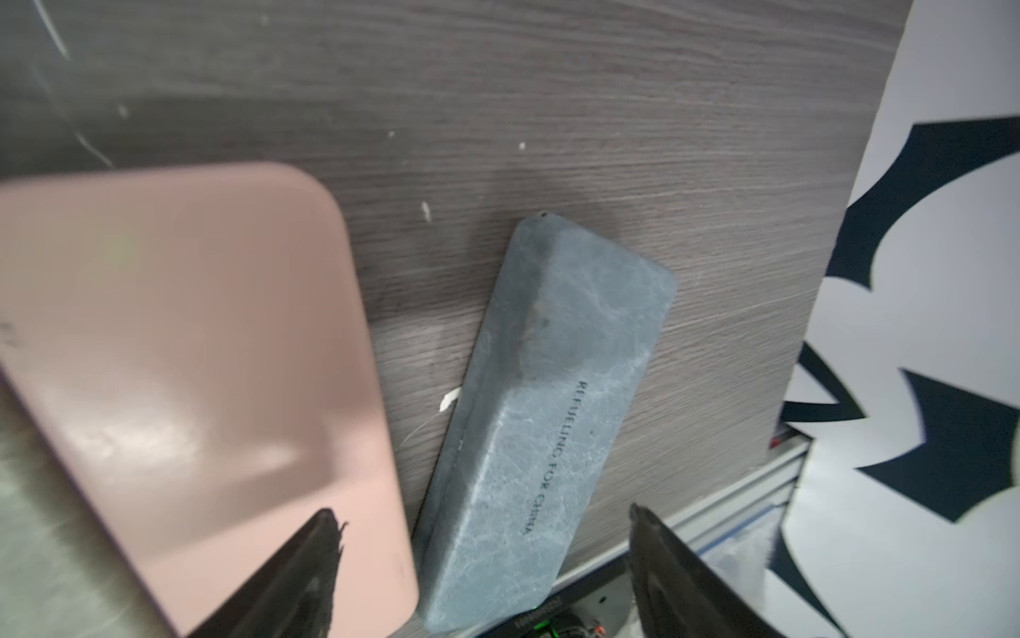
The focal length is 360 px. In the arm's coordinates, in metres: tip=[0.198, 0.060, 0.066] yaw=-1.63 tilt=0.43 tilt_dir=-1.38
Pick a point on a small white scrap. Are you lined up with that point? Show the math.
Small white scrap: at (451, 395)
Going straight down, the gripper lands at: (439, 405)
Offset right in the image: about 0.006 m
Offset up in the image: about 0.002 m
Image right, in the arm's axes = (cos(yaw), sin(yaw)) = (cos(-1.63), sin(-1.63)) = (-0.059, -0.998)
Image up, in the arm's axes = (-sin(yaw), cos(yaw)) = (0.998, -0.059)
Move = offset right * image right + offset up * image up = 0.006 * (-0.059, -0.998) + 0.002 * (0.998, -0.059) = (0.002, -0.006) m
Target = tip + move = (0.198, 0.060) + (0.002, -0.006) = (0.200, 0.054) m
Length of the move = sqrt(0.002^2 + (-0.006)^2) = 0.006 m
Lined up (within 0.02 m)? 0.006 < 0.02, so yes
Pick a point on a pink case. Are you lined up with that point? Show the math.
Pink case: at (189, 364)
Going straight down, the gripper lands at: (439, 405)
Offset right in the image: about -0.061 m
Offset up in the image: about 0.046 m
Image right, in the arm's axes = (cos(yaw), sin(yaw)) = (cos(-1.63), sin(-1.63)) = (-0.059, -0.998)
Image up, in the arm's axes = (-sin(yaw), cos(yaw)) = (0.998, -0.059)
Move = offset right * image right + offset up * image up = -0.061 * (-0.059, -0.998) + 0.046 * (0.998, -0.059) = (0.050, 0.058) m
Target = tip + move = (0.198, 0.060) + (0.050, 0.058) = (0.248, 0.118) m
Length of the move = sqrt(0.050^2 + 0.058^2) = 0.077 m
Lined up (within 0.02 m)? 0.077 >= 0.02, so no
